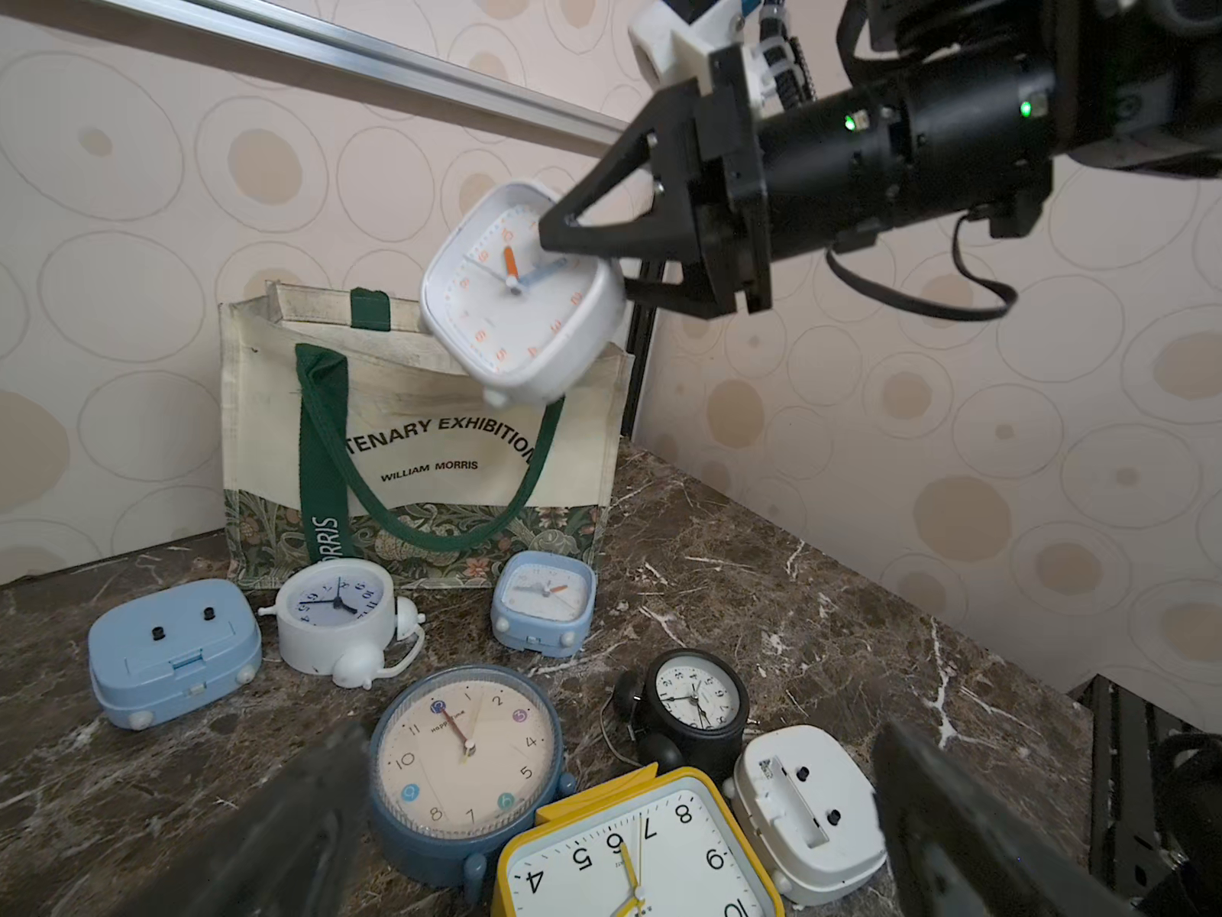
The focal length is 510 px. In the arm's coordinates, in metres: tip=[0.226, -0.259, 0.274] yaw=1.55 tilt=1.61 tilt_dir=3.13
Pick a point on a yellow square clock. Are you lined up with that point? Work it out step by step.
Yellow square clock: pixel (640, 845)
Where the gripper would land if lowered vertically: below the image
Error right in the image: about 0.054 m
Error up in the image: about 0.125 m
Image right, in the arm's axes = (cos(yaw), sin(yaw)) = (cos(1.55), sin(1.55)) = (0.021, 1.000)
Image up, in the arm's axes = (-sin(yaw), cos(yaw)) = (-1.000, 0.021)
Move = error right * image right + error up * image up = 0.054 * (0.021, 1.000) + 0.125 * (-1.000, 0.021) = (-0.124, 0.057) m
New position = tip + move = (0.226, -0.259) + (-0.124, 0.057) = (0.102, -0.202) m
Length of the move = sqrt((-0.124)^2 + 0.057^2) = 0.136 m
Lined up (within 0.02 m)? 0.136 >= 0.02, so no
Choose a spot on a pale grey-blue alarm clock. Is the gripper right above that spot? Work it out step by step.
Pale grey-blue alarm clock: pixel (544, 600)
Where the gripper would land if lowered vertically: below the image
Error right in the image: about -0.031 m
Error up in the image: about 0.313 m
Image right, in the arm's axes = (cos(yaw), sin(yaw)) = (cos(1.55), sin(1.55)) = (0.021, 1.000)
Image up, in the arm's axes = (-sin(yaw), cos(yaw)) = (-1.000, 0.021)
Move = error right * image right + error up * image up = -0.031 * (0.021, 1.000) + 0.313 * (-1.000, 0.021) = (-0.314, -0.024) m
New position = tip + move = (0.226, -0.259) + (-0.314, -0.024) = (-0.088, -0.283) m
Length of the move = sqrt((-0.314)^2 + (-0.024)^2) = 0.315 m
Lined up (within 0.02 m)? 0.315 >= 0.02, so no
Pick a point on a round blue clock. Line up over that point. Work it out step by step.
Round blue clock: pixel (467, 737)
Where the gripper would land if lowered vertically: below the image
Error right in the image: about -0.064 m
Error up in the image: about 0.179 m
Image right, in the arm's axes = (cos(yaw), sin(yaw)) = (cos(1.55), sin(1.55)) = (0.021, 1.000)
Image up, in the arm's axes = (-sin(yaw), cos(yaw)) = (-1.000, 0.021)
Move = error right * image right + error up * image up = -0.064 * (0.021, 1.000) + 0.179 * (-1.000, 0.021) = (-0.180, -0.060) m
New position = tip + move = (0.226, -0.259) + (-0.180, -0.060) = (0.046, -0.319) m
Length of the move = sqrt((-0.180)^2 + (-0.060)^2) = 0.190 m
Lined up before moving (within 0.02 m)? 0.190 >= 0.02, so no
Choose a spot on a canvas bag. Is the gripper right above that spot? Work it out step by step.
Canvas bag: pixel (376, 466)
Where the gripper would land if lowered vertically: below the image
Error right in the image: about -0.178 m
Error up in the image: about 0.306 m
Image right, in the arm's axes = (cos(yaw), sin(yaw)) = (cos(1.55), sin(1.55)) = (0.021, 1.000)
Image up, in the arm's axes = (-sin(yaw), cos(yaw)) = (-1.000, 0.021)
Move = error right * image right + error up * image up = -0.178 * (0.021, 1.000) + 0.306 * (-1.000, 0.021) = (-0.310, -0.172) m
New position = tip + move = (0.226, -0.259) + (-0.310, -0.172) = (-0.084, -0.431) m
Length of the move = sqrt((-0.310)^2 + (-0.172)^2) = 0.355 m
Lined up (within 0.02 m)? 0.355 >= 0.02, so no
